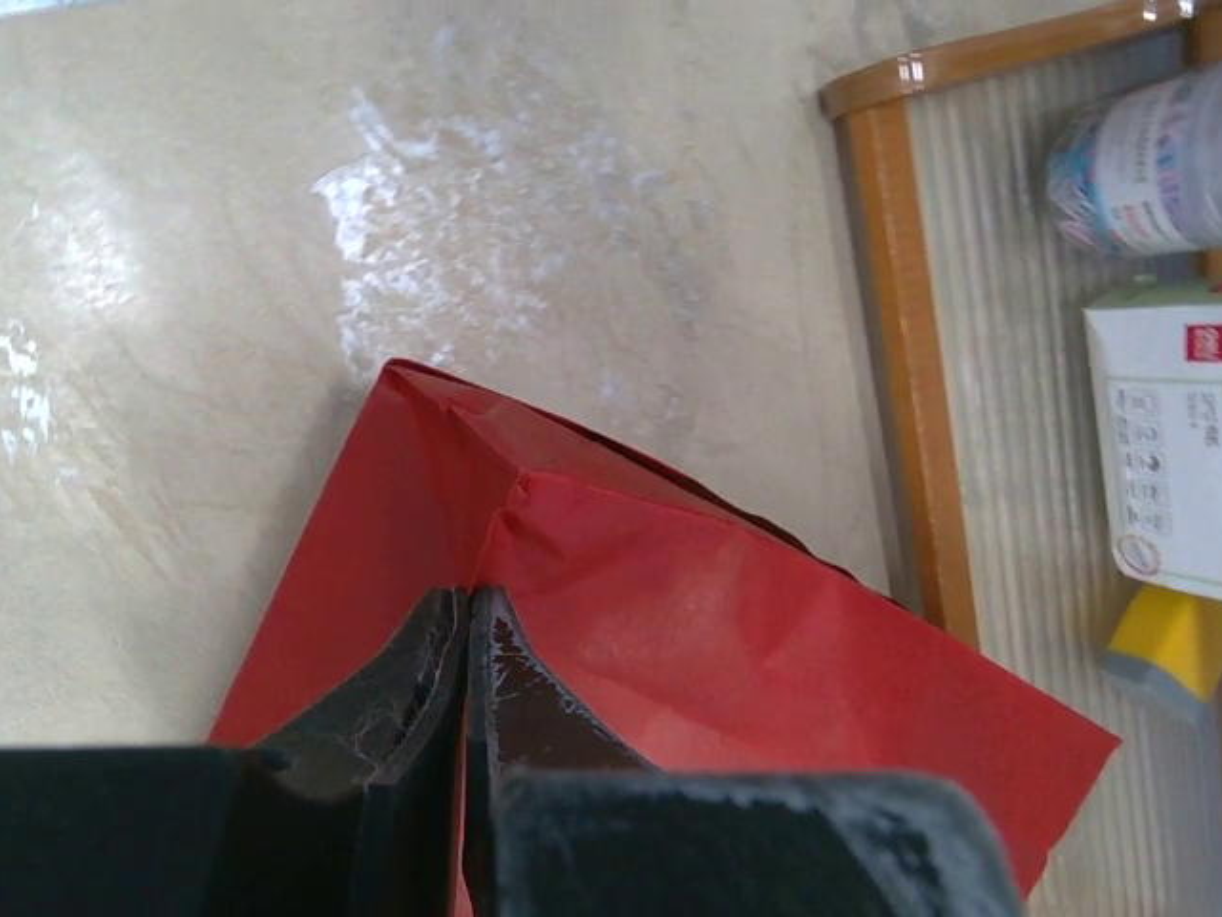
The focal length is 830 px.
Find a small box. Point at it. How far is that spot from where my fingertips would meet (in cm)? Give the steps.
Where the fingertips would meet: pixel (471, 600), depth ≈ 14.8 cm
Small box: pixel (1194, 342), depth ≈ 27.3 cm
Forward = object depth − fingertip depth = 27.3 − 14.8 = 12.5 cm
Right of the fingertips ≈ 23.6 cm
Down from the fingertips ≈ -6.5 cm
Distance = √(forward² + right² + down²) = √(12.5² + 23.6² + (-6.5)²) = 27.5 cm
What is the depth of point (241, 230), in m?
0.211
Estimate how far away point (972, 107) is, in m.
0.292
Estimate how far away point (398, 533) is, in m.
0.177
